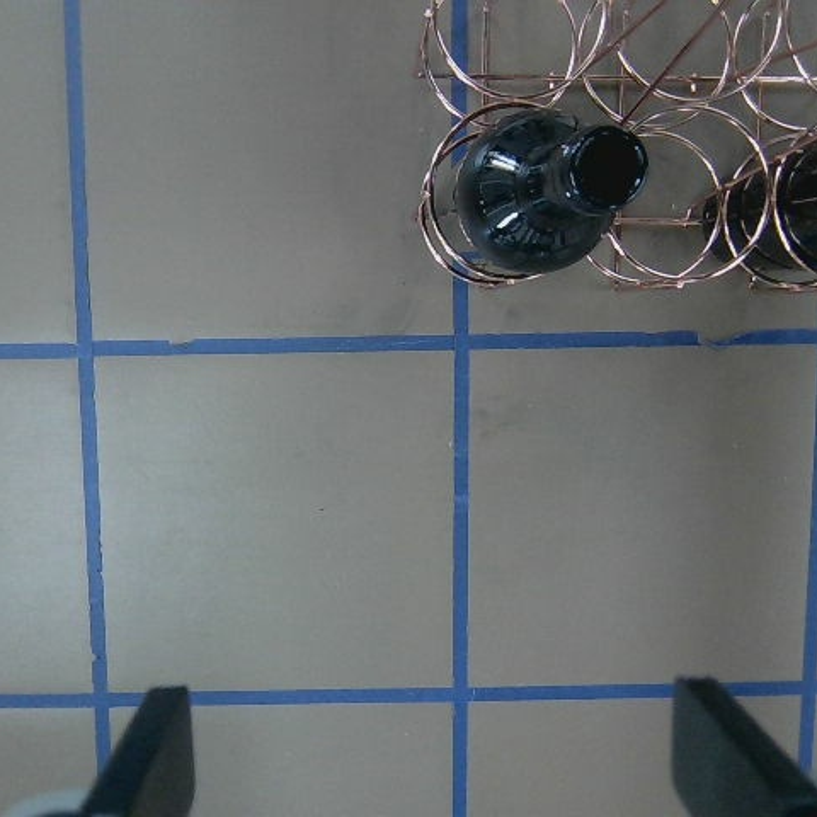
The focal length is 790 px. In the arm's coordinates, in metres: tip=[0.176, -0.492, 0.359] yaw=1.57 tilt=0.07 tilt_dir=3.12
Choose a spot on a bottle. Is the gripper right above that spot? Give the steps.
Bottle: pixel (540, 220)
Where the gripper would land: (387, 473)
Gap right in the image ≈ 0.062 m
Gap up in the image ≈ 0.128 m
Image right, in the arm's axes = (cos(yaw), sin(yaw)) = (cos(1.57), sin(1.57)) = (0.001, 1.000)
Image up, in the arm's axes = (-sin(yaw), cos(yaw)) = (-1.000, 0.001)
Move = gap right × image right + gap up × image up = 0.062 × (0.001, 1.000) + 0.128 × (-1.000, 0.001) = (-0.128, 0.062) m
New position = tip + move = (0.176, -0.492) + (-0.128, 0.062) = (0.048, -0.430) m
Length of the move = √((-0.128)² + 0.062²) = 0.142 m
Lined up (within 0.02 m)? 0.142 ≥ 0.02, so no
